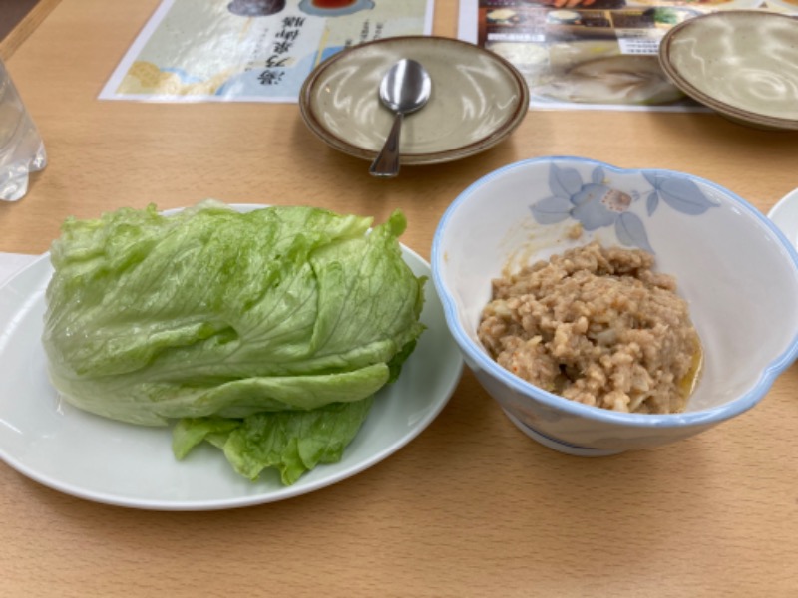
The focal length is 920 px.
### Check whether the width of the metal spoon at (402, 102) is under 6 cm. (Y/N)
Y

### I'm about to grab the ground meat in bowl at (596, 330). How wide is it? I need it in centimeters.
~10.3 cm

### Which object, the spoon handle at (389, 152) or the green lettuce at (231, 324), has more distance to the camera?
the spoon handle

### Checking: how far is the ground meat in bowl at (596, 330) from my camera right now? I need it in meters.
~0.431 m

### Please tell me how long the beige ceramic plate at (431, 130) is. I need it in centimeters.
~15.6 cm

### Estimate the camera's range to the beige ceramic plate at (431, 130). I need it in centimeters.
~61.7 cm

